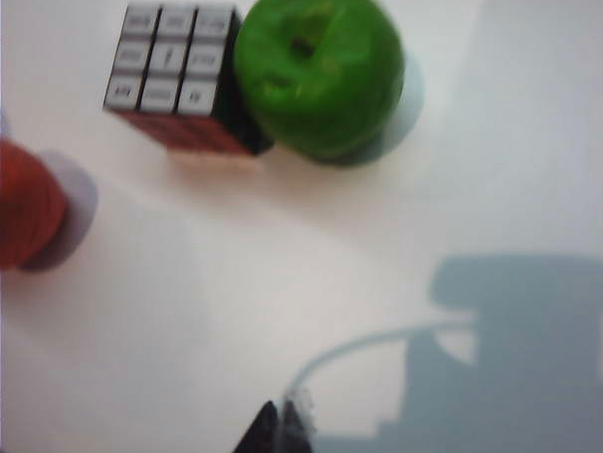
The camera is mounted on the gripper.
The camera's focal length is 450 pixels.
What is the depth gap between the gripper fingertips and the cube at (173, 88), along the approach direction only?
15.1 cm
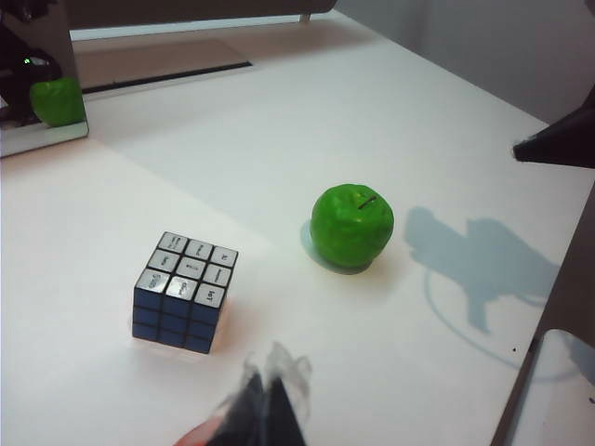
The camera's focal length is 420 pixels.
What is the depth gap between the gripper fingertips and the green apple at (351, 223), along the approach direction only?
26.8 cm
